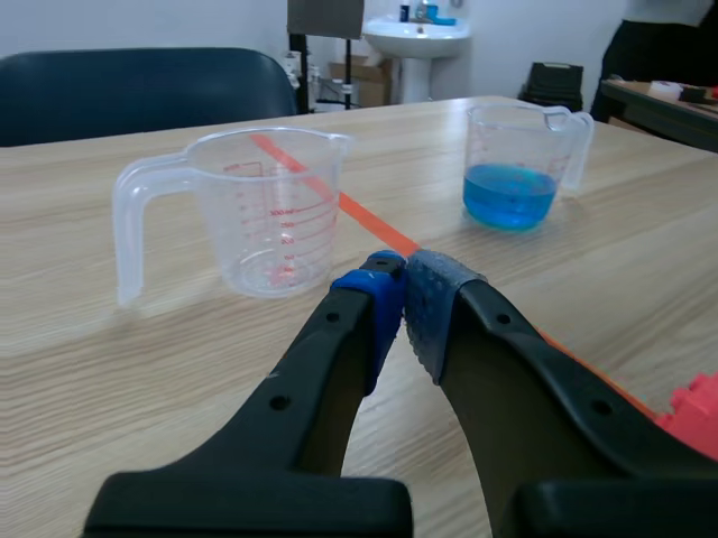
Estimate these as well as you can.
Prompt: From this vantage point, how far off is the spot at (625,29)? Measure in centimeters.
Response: 170.8 centimeters

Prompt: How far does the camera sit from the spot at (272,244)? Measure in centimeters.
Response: 25.0 centimeters

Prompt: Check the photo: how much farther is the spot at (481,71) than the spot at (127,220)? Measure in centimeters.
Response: 222.8 centimeters

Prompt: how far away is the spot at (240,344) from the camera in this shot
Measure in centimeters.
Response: 24.4 centimeters

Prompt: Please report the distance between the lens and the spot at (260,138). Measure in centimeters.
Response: 28.6 centimeters

